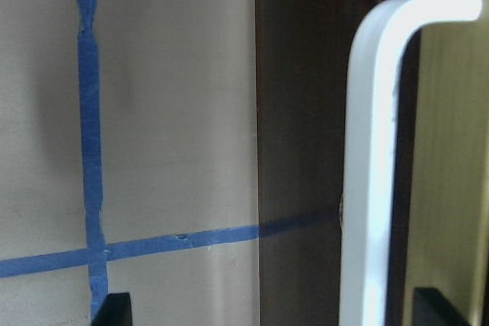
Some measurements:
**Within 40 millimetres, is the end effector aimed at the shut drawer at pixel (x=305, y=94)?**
no

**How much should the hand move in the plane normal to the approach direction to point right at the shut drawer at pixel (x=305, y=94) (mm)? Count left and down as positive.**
-21, -71

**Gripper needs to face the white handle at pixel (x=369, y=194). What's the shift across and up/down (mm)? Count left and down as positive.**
-24, -46

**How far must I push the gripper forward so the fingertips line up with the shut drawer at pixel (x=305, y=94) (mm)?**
61

